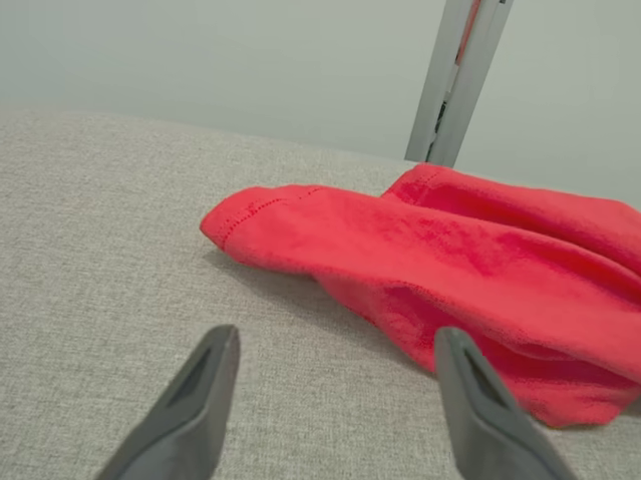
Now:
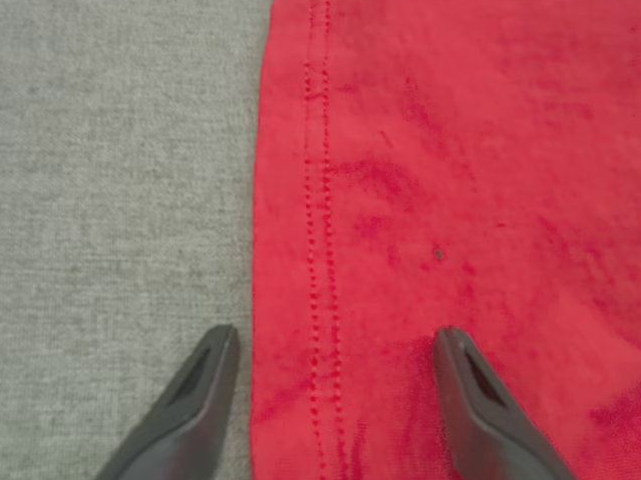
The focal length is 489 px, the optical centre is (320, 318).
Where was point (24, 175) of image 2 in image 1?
[288, 327]
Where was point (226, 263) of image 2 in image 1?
[384, 379]
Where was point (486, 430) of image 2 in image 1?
on the gripper
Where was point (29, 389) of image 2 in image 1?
[296, 423]
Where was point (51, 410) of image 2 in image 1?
[306, 433]
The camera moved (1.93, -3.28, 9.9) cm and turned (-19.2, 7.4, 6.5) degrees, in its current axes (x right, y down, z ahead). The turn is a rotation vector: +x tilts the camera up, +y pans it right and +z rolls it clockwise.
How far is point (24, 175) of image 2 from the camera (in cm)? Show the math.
In image 1: (288, 327)
Lens distortion: small
Without the rotation = (288, 327) rotated by (19.2, -7.4, -6.5) degrees = (211, 164)
Shift in x = 211 - 24 = 187 px
Pixels from centre = 211 - 320 = -109 px
Depth = (focal length × move right - pixels from centre × move ahead) / shift = (489 × 1.93 - (-109) × 9.9) / 187 = (943.77 - (-1079.1)) / 187 = 2022.87 / 187 = 10.8 cm
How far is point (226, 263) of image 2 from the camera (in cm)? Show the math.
In image 1: (384, 379)
Lens distortion: small
Without the rotation = (384, 379) rotated by (19.2, -7.4, -6.5) degrees = (318, 209)
Shift in x = 318 - 226 = 92 px
Pixels from centre = 318 - 320 = -2 px
Depth = (focal length × move right - pixels from centre × move ahead) / shift = (489 × 1.93 - (-2) × 9.9) / 92 = (943.77 - (-19.8)) / 92 = 963.57 / 92 = 10.5 cm
